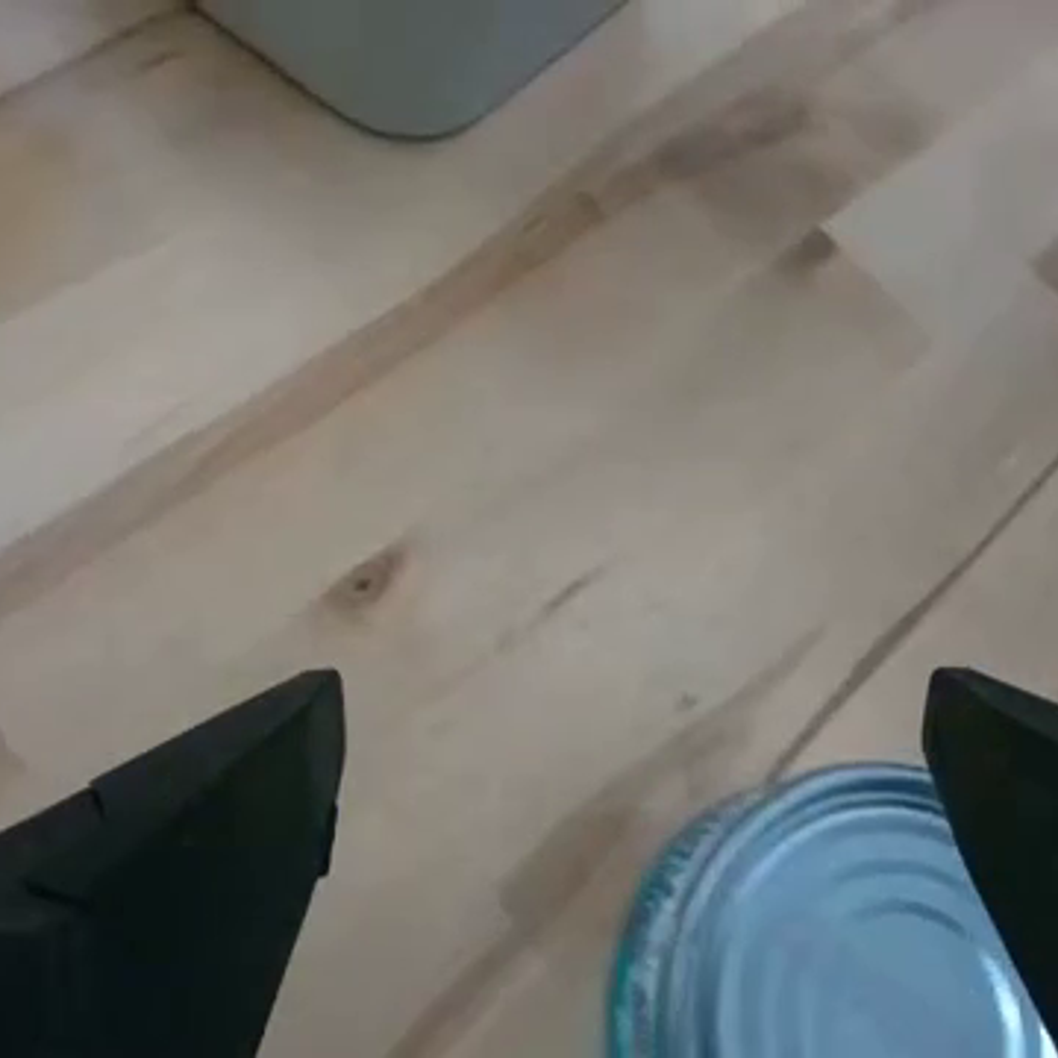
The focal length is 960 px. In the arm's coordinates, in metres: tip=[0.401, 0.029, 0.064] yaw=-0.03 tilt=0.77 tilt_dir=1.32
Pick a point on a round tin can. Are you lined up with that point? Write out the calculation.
Round tin can: pixel (812, 944)
Going straight down, the gripper lands at: (525, 796)
Gap right in the image: about 0.041 m
Gap up in the image: about -0.026 m
Image right, in the arm's axes = (cos(yaw), sin(yaw)) = (cos(-0.03), sin(-0.03)) = (1.000, -0.030)
Image up, in the arm's axes = (-sin(yaw), cos(yaw)) = (0.030, 1.000)
Move = gap right * image right + gap up * image up = 0.041 * (1.000, -0.030) + (-0.026) * (0.030, 1.000) = (0.040, -0.027) m
Goal = tip + move = (0.401, 0.029) + (0.040, -0.027) = (0.441, 0.002) m
Distance to move = sqrt(0.040^2 + (-0.027)^2) = 0.048 m
Lined up (within 0.02 m)? 0.048 >= 0.02, so no
